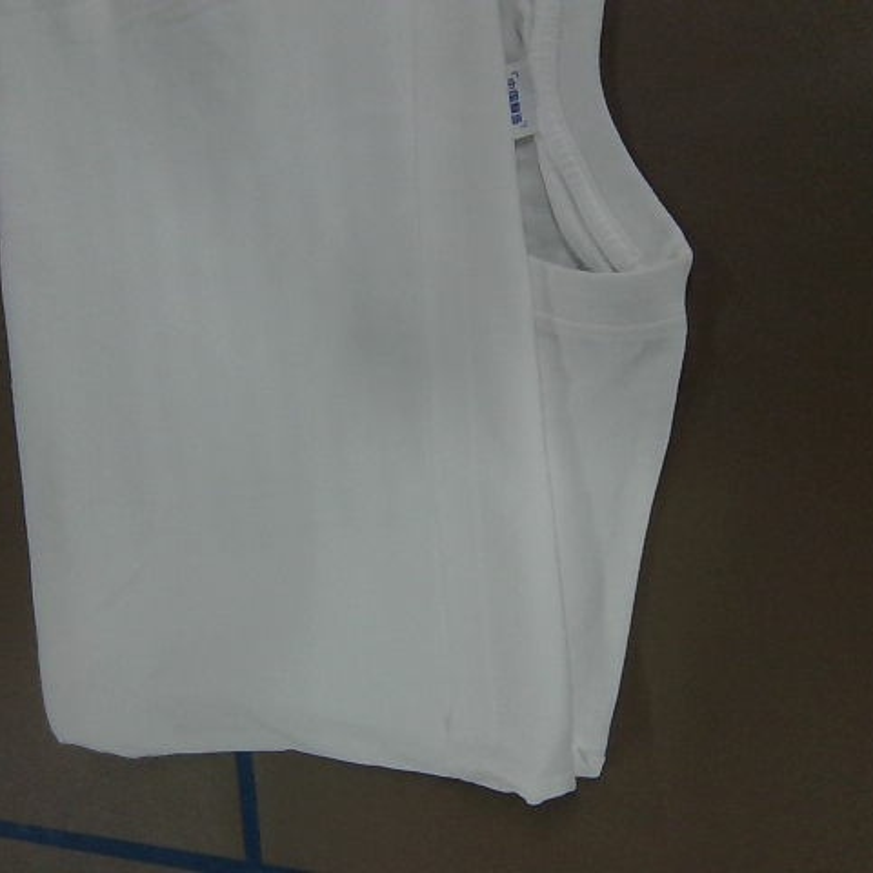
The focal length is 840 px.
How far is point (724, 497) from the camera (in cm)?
31.6
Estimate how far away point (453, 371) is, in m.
0.352
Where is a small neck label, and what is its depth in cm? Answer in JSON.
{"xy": [519, 80], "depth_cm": 33.3}
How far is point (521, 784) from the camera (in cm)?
34.6
